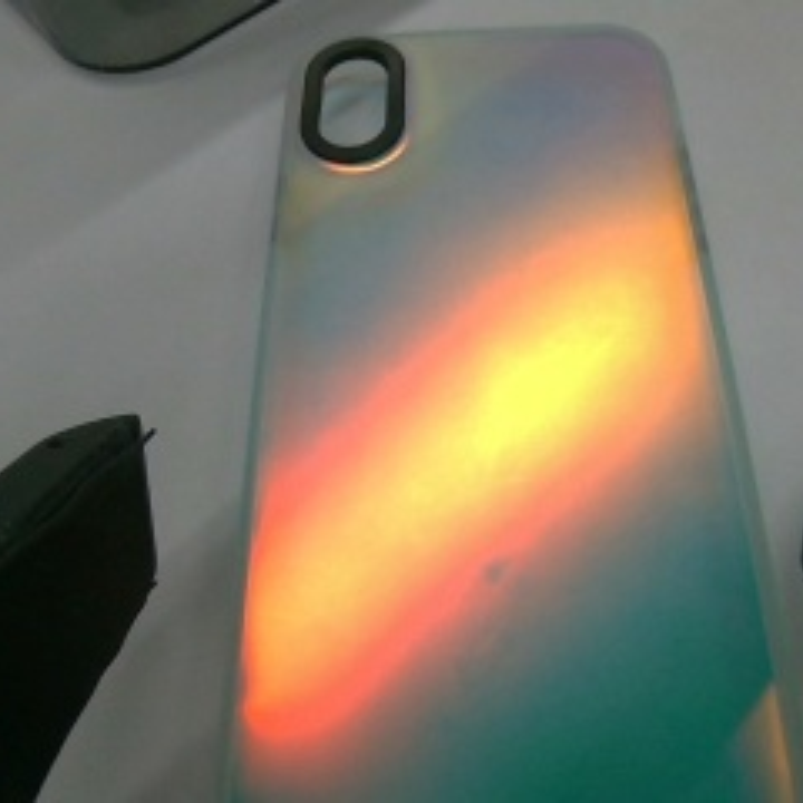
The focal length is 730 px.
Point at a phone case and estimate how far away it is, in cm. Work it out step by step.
Pixel: (506, 453)
Opposite edges: (255, 414), (741, 414)
Size in the image = 741 - 255 = 486 px
Actual size ≈ 8.2 cm
Distance = focal length * actual size / size in the image = 730 * 8.2 / 486 = 12.3 cm
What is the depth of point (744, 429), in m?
0.121
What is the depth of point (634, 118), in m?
0.148
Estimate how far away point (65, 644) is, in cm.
7.0
